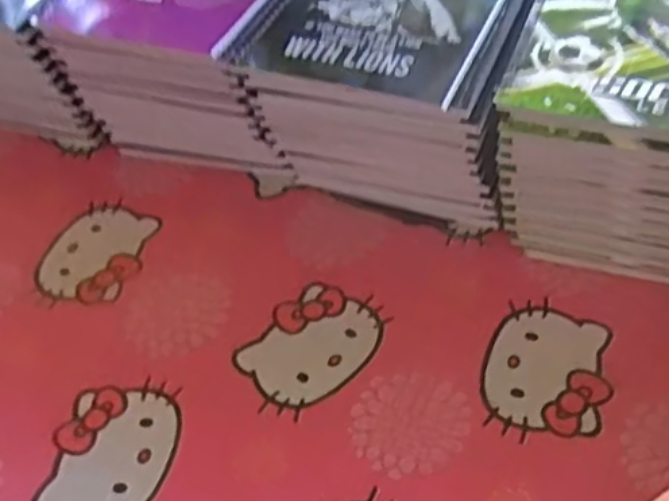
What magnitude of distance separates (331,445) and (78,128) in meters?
0.339

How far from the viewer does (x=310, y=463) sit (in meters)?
0.465

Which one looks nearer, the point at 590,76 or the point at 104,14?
the point at 590,76

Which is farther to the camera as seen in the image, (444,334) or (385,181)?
(385,181)

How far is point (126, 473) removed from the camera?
1.603 feet

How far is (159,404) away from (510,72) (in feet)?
0.944

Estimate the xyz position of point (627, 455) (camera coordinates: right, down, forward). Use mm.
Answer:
(158, 111, 424)

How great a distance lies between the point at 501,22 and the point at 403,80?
0.077m

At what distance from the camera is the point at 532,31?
48.2 cm

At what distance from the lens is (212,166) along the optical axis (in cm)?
62.3

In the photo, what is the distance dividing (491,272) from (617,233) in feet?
0.284

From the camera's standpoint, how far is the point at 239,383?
505mm

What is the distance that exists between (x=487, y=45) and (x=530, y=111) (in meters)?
0.065

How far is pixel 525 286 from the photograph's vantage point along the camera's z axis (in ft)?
1.666

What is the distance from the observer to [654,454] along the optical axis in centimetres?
41.9

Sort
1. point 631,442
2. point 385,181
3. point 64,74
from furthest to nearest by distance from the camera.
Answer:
point 64,74 → point 385,181 → point 631,442

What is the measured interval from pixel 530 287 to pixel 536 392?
74 millimetres

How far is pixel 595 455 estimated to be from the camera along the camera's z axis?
0.430 meters

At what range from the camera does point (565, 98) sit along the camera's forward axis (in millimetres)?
441

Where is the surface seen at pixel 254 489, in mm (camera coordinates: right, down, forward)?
(-40, 128, 463)

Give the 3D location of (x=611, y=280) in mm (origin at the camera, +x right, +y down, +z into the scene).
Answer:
(177, 20, 494)

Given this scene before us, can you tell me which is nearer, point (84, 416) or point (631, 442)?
point (631, 442)

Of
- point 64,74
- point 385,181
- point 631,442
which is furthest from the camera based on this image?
point 64,74
